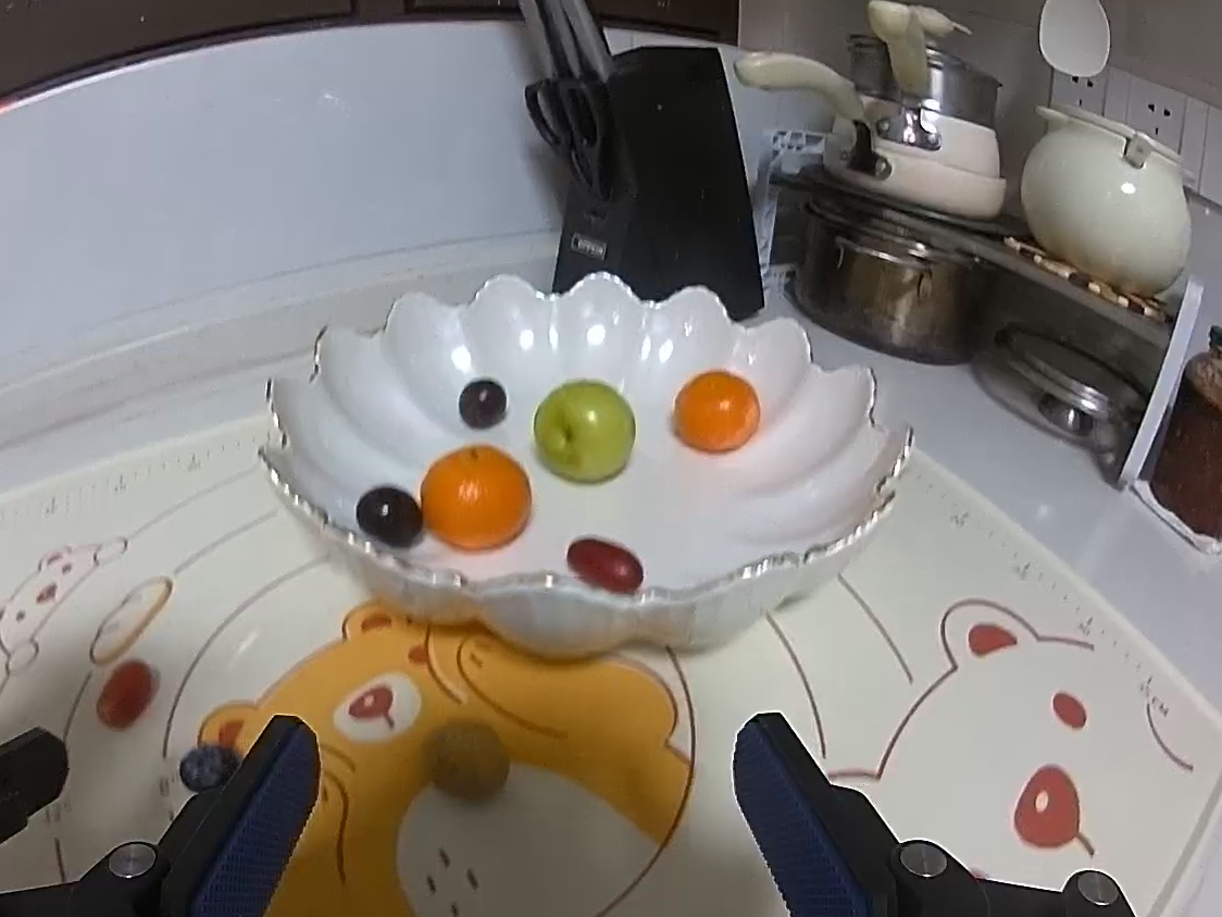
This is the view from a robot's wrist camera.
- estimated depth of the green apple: 30.5 cm
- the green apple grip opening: 4.8 cm
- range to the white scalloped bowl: 29.9 cm
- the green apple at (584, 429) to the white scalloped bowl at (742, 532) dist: 8.7 cm
